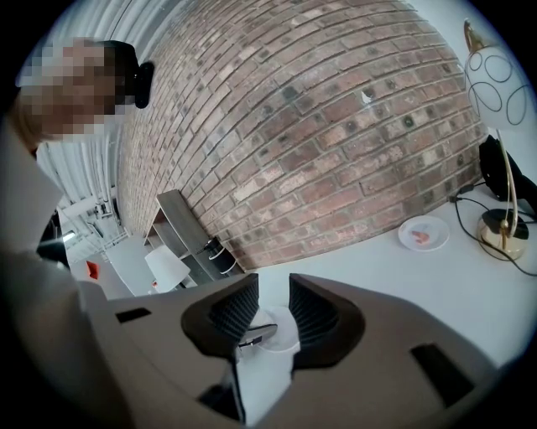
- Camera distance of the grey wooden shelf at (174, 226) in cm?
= 51.8
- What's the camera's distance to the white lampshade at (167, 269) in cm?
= 41.6
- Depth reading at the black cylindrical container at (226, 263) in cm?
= 51.7
